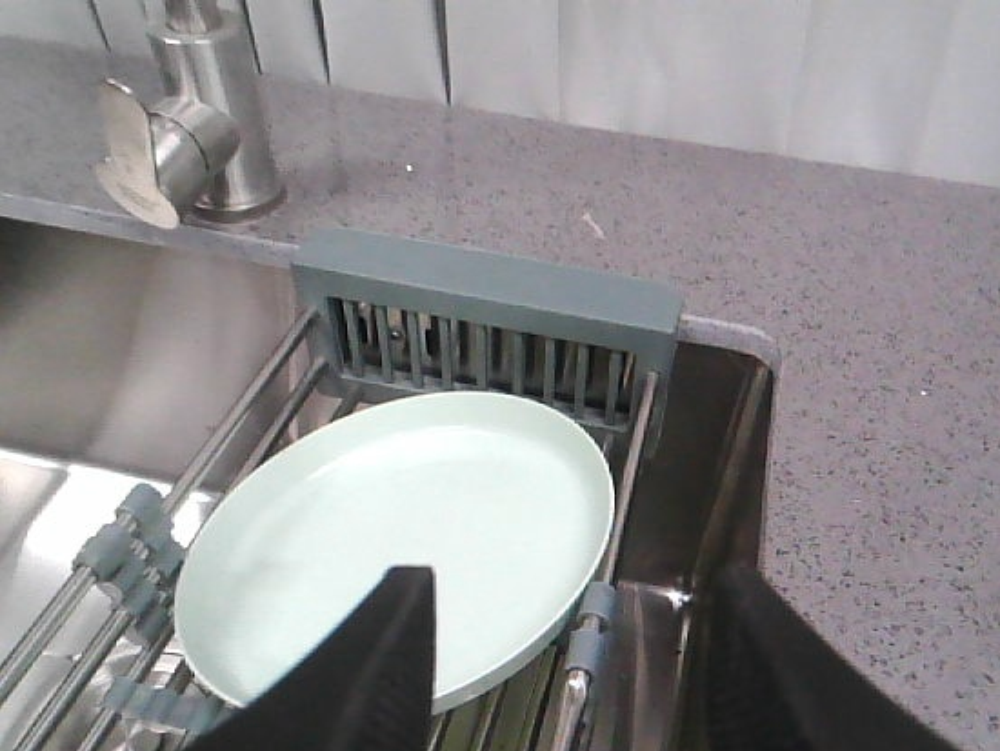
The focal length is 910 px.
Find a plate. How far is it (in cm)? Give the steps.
Position in the image: (484, 490)
Edges: (193, 542), (598, 557)
Size in pixels = sqrt((598 - 193)^2 + (557 - 542)^2) = 405 px
Actual size: about 17.0 cm
Depth = focal length * actual size / size in pixels = 910 * 17.0 / 405 = 38.2 cm
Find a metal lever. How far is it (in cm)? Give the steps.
Position in the image: (170, 146)
Edges: (142, 219), (173, 98)
Size in pixels = sqrt((173 - 142)^2 + (219 - 98)^2) = 125 px
Actual size: about 5.9 cm
Depth = focal length * actual size / size in pixels = 910 * 5.9 / 125 = 43.0 cm
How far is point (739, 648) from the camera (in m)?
0.103
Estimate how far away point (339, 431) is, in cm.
43.6
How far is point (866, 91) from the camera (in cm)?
52.4
